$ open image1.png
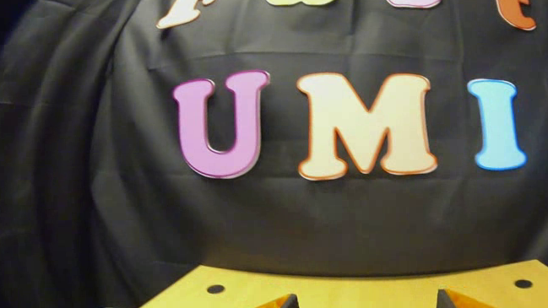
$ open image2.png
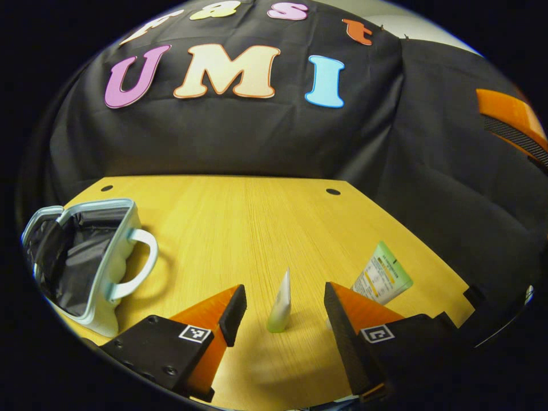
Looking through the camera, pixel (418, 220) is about 665 mm away.
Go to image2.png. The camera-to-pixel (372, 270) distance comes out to 128 mm.
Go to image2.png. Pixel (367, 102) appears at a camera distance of 578 mm.
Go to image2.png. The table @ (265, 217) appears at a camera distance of 431 mm.
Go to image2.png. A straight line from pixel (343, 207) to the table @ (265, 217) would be 244 mm long.
